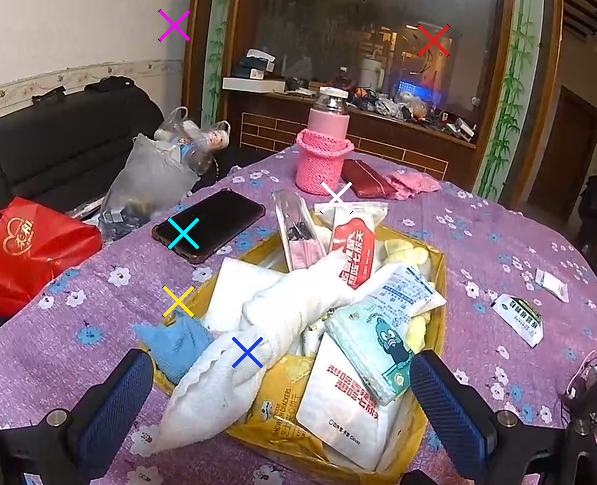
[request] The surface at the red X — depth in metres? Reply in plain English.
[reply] It's roughly 1.094 metres from the lens.
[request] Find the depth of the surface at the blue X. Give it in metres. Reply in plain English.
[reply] That's 0.164 metres.
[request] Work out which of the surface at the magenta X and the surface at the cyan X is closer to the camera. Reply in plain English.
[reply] The surface at the cyan X, I think.
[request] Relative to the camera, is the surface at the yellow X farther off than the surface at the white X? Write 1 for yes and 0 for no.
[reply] 0
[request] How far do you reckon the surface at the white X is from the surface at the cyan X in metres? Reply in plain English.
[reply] Close to 0.289 metres.
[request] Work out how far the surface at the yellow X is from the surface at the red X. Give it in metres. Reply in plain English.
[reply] approx 1.479 metres
